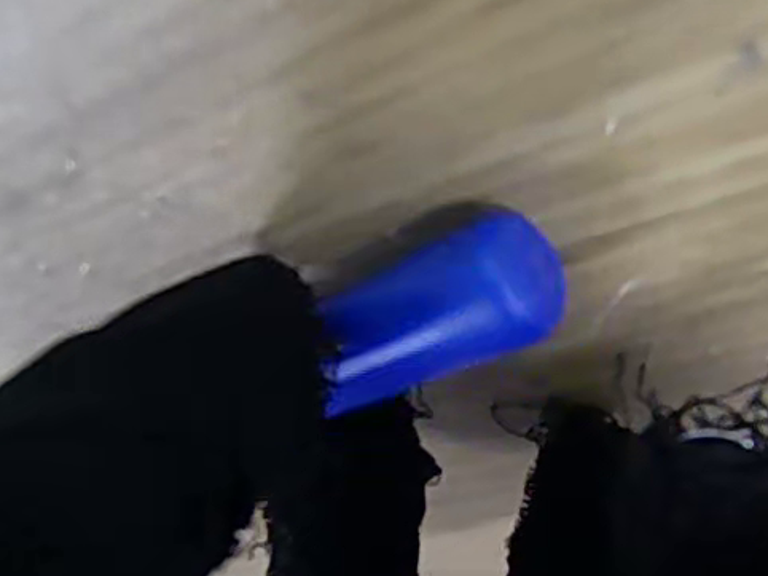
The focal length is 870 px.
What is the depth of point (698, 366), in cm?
11.7
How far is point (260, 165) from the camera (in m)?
0.093
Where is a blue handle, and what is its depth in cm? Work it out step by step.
Location: (466, 302)
Endpoints: (412, 252), (456, 370)
Size in pixels = √((456 − 412)² + (370 − 252)²) = 126 px
Real size ≈ 1.4 cm
Distance = focal length × real size / size in pixels = 870 × 1.4 / 126 = 9.7 cm
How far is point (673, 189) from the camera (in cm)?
9.0
